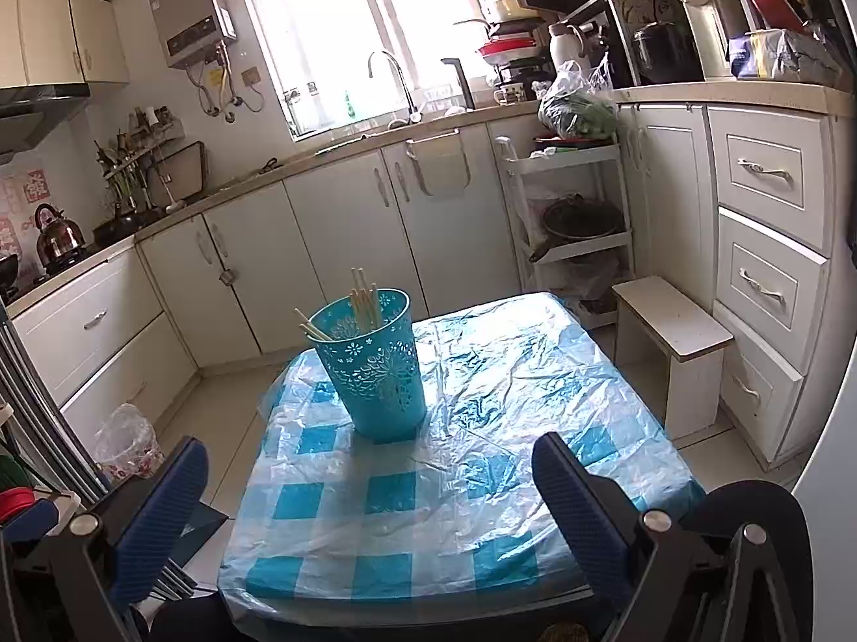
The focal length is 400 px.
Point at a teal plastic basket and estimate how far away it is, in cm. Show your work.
Position in the image: (372, 370)
Edge pixels: (328, 374), (417, 360)
Size in the image = √((417 − 328)² + (374 − 360)²) = 90 px
Real size ≈ 10.6 cm
Distance from the camera = focal length × real size / size in the image = 400 × 10.6 / 90 = 47.1 cm
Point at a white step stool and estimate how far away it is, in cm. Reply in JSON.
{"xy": [675, 323], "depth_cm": 72.8}
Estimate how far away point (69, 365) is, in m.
1.080
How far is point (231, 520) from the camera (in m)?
0.985
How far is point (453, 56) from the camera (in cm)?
151.6
